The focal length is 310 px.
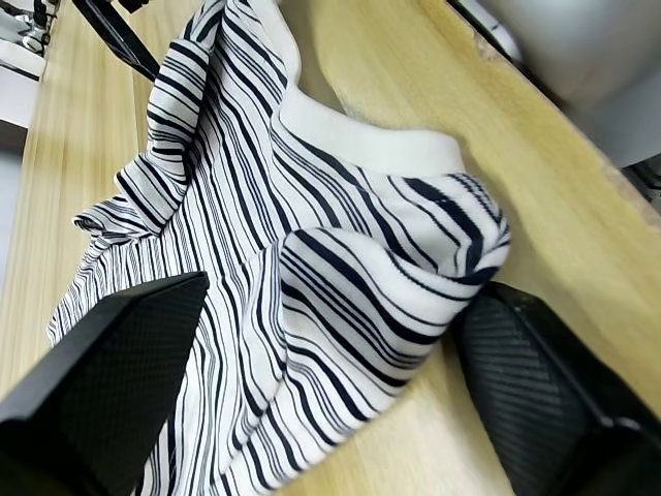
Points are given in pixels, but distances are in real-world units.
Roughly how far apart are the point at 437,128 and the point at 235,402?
5.23 inches

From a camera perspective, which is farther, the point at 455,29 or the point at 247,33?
the point at 247,33

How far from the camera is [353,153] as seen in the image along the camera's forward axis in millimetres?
113

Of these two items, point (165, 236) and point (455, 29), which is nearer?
point (455, 29)

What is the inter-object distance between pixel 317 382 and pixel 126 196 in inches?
7.67

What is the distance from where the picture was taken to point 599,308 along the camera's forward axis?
0.074 meters

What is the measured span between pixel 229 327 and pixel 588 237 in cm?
13.1

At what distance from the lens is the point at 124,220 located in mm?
227

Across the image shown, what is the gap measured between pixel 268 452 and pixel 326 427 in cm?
3.2

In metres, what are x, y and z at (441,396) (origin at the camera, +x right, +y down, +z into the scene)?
(0.030, 0.036, 0.087)

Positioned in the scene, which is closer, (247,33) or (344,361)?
(344,361)

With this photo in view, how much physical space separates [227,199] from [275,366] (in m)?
0.096

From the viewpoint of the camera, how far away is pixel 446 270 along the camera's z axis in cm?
8.1

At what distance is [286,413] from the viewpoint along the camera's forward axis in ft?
0.359

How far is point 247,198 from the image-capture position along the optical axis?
0.153 meters

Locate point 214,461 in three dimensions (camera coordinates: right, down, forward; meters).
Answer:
(-0.052, 0.086, 0.137)

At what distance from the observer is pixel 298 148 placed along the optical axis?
0.130 m

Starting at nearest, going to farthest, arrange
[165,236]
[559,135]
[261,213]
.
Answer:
1. [559,135]
2. [261,213]
3. [165,236]

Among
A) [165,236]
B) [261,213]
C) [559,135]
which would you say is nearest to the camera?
[559,135]

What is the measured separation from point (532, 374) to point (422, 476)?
2.04 inches

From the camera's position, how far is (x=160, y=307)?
0.073 metres

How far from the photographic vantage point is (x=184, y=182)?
0.203m

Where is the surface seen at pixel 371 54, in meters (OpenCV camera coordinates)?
(0.016, -0.089, 0.132)
